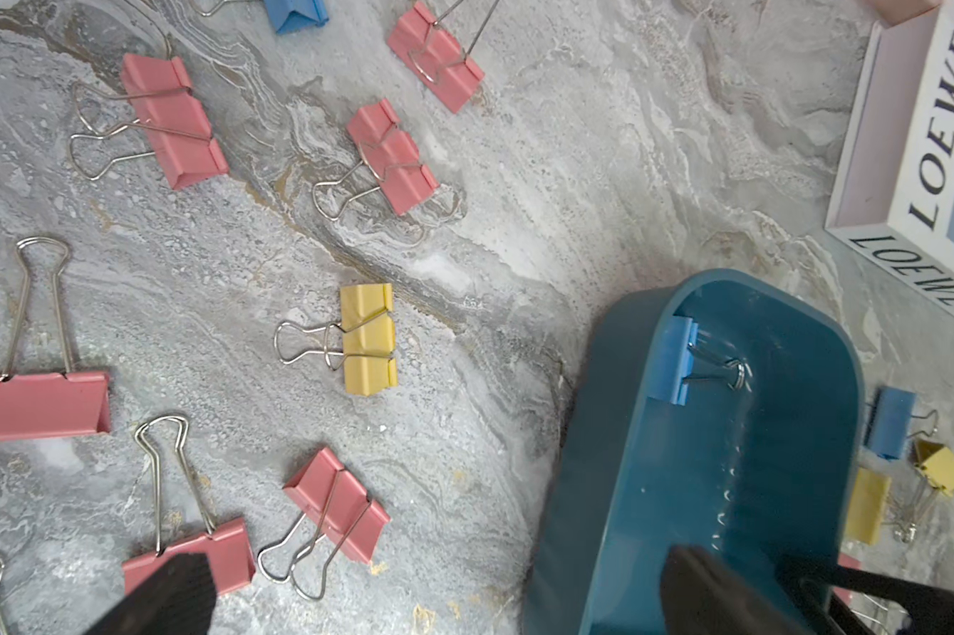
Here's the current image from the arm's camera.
| gripper tip distance to the pink binder clip located at (x=9, y=404) | 19.5 cm. |
| the clip handle located at (x=38, y=238) target offset from the jaw tips | 16.7 cm left, then 1.7 cm up, then 12.8 cm forward. |
